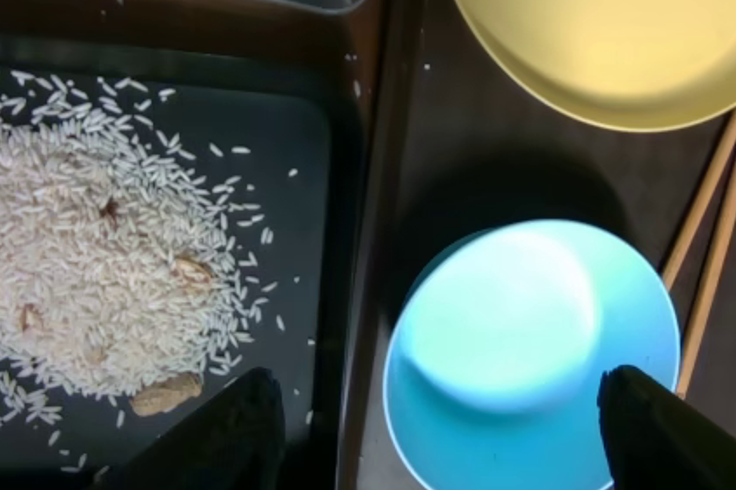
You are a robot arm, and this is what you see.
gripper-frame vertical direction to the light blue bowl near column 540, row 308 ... down
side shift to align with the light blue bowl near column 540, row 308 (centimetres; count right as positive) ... 4.8
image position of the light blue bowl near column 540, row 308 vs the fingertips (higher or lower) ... higher
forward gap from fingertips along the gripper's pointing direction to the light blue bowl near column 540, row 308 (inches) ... 5.5
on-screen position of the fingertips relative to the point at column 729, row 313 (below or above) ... below
